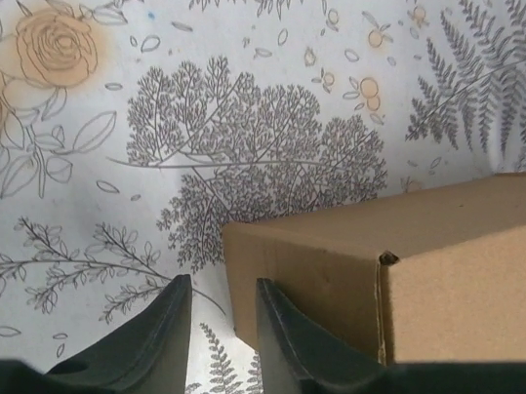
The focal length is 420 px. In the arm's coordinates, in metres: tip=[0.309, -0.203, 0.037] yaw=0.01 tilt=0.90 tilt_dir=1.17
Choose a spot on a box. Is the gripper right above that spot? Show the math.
Box: at (484, 269)
Going straight down, the gripper lands at: (195, 272)
Gap right in the picture ≈ 0.055 m
Gap up in the picture ≈ 0.010 m
Picture right, in the arm's axes = (cos(yaw), sin(yaw)) = (cos(0.01), sin(0.01)) = (1.000, 0.010)
Picture up, in the arm's axes = (-sin(yaw), cos(yaw)) = (-0.010, 1.000)
Move = gap right × picture right + gap up × picture up = 0.055 × (1.000, 0.010) + 0.010 × (-0.010, 1.000) = (0.055, 0.011) m
Target = tip + move = (0.309, -0.203) + (0.055, 0.011) = (0.364, -0.192) m
Length of the move = √(0.055² + 0.011²) = 0.056 m
Lined up (within 0.02 m)? 0.056 ≥ 0.02, so no
